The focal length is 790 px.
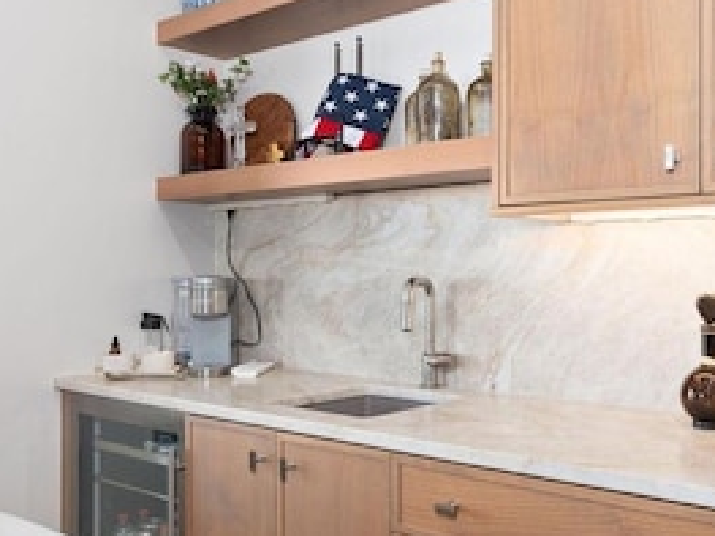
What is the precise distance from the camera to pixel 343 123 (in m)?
2.54

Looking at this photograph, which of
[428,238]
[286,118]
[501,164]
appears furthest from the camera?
[286,118]

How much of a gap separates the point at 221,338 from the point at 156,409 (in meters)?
0.58

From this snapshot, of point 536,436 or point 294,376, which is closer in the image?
point 536,436

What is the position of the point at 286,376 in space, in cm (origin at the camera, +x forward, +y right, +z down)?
(269, -22, 37)

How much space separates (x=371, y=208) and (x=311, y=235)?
290 mm

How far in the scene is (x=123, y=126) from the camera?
2883mm

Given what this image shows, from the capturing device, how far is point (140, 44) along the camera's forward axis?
294cm

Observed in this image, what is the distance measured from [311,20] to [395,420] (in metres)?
1.48

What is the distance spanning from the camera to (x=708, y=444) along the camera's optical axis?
1.52 metres

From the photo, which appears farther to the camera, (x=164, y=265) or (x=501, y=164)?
(x=164, y=265)

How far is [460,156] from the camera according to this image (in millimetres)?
2014

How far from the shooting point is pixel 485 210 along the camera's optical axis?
229 centimetres

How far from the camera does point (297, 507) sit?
187 cm

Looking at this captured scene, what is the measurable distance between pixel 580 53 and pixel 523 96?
0.55 ft

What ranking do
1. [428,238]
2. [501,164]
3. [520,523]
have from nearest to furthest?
[520,523], [501,164], [428,238]

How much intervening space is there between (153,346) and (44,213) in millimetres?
570

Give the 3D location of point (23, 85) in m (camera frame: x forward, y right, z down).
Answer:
(2.65, -1.03, -0.57)

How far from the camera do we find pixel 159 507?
2362mm

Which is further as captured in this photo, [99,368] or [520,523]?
[99,368]

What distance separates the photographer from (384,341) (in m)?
2.56

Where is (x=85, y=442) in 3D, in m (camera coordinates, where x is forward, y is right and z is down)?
(2.61, -0.84, 0.56)

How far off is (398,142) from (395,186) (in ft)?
0.56
